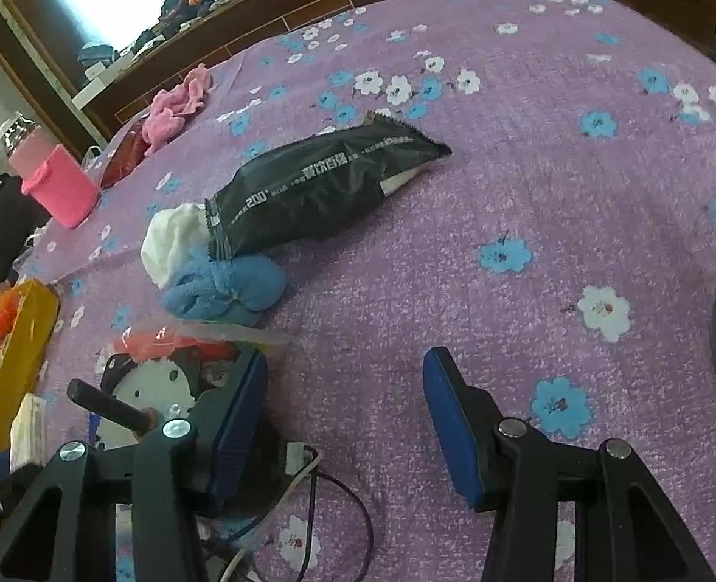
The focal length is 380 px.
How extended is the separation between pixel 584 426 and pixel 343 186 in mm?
147

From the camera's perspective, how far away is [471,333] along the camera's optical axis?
0.143 m

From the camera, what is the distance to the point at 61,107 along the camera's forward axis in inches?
44.36

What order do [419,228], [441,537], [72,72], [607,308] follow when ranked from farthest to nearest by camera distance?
[72,72], [419,228], [607,308], [441,537]

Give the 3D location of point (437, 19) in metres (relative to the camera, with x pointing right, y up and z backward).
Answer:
(0.096, 0.307, -0.342)

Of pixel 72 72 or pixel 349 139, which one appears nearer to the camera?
pixel 349 139

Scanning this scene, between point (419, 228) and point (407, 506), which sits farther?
point (419, 228)

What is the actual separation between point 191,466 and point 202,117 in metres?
0.463

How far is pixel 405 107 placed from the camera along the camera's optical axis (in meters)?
0.251

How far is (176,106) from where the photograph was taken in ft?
1.456

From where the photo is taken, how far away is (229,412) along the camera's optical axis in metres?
0.084

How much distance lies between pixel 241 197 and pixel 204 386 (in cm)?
9.5

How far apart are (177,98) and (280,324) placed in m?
0.456

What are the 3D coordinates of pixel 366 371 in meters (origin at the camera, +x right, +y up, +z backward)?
(0.004, -0.033, -0.151)

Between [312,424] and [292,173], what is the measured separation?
0.379 ft

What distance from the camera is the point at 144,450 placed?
6.6cm

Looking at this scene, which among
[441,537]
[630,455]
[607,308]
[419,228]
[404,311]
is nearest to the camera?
[630,455]

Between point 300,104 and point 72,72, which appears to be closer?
point 300,104

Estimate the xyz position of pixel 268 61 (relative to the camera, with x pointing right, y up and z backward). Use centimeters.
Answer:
(-12.3, 31.7, -44.1)

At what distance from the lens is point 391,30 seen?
0.362 m

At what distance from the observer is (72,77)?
3.149 feet

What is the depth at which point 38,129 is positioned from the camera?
1.048 feet
